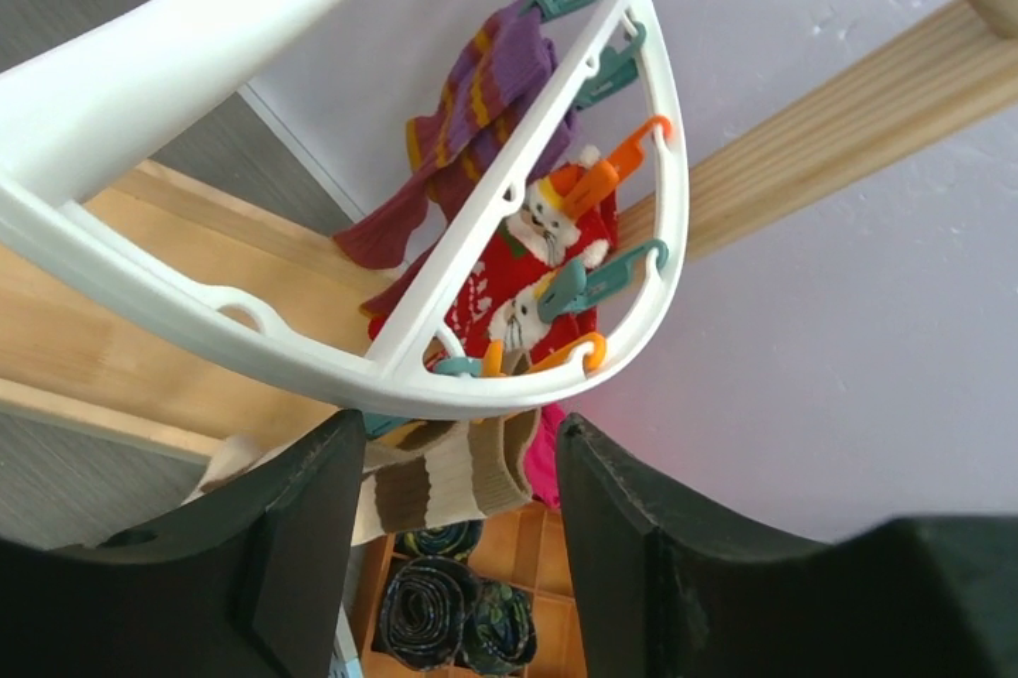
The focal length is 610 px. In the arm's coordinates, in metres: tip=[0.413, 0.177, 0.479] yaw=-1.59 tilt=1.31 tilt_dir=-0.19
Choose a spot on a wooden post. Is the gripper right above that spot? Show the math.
Wooden post: at (948, 74)
Where the gripper would land: (446, 424)
Error right in the image: about 0.154 m
Error up in the image: about 0.129 m
Image right, in the arm's axes = (cos(yaw), sin(yaw)) = (cos(-1.59), sin(-1.59)) = (-0.019, -1.000)
Image up, in the arm's axes = (-sin(yaw), cos(yaw)) = (1.000, -0.019)
Move = error right * image right + error up * image up = 0.154 * (-0.019, -1.000) + 0.129 * (1.000, -0.019) = (0.126, -0.156) m
Target = tip + move = (0.413, 0.177) + (0.126, -0.156) = (0.539, 0.021) m
Distance to move = sqrt(0.126^2 + (-0.156)^2) = 0.201 m
Lined up (within 0.02 m)? 0.201 >= 0.02, so no
